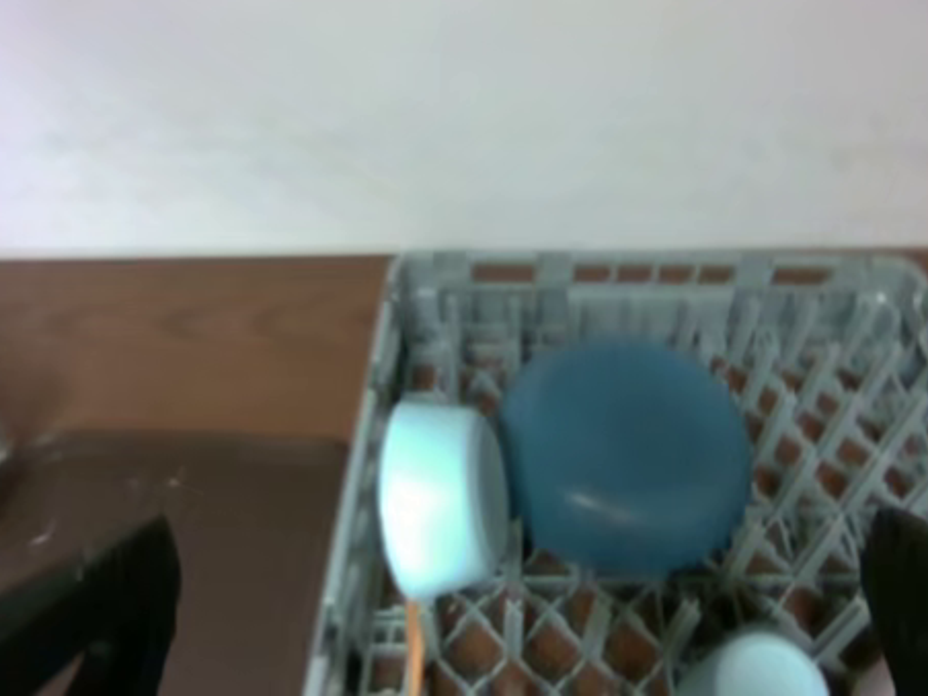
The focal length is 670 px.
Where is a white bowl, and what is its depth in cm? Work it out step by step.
Location: (442, 491)
Edges: (443, 405), (443, 592)
Size in pixels = 592 - 405 = 187 px
Physical size: about 10.2 cm
Depth = focal length * physical size / size in pixels = 670 * 10.2 / 187 = 36.5 cm
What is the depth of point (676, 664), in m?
0.45
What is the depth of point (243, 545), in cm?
50.8
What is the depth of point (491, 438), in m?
0.41
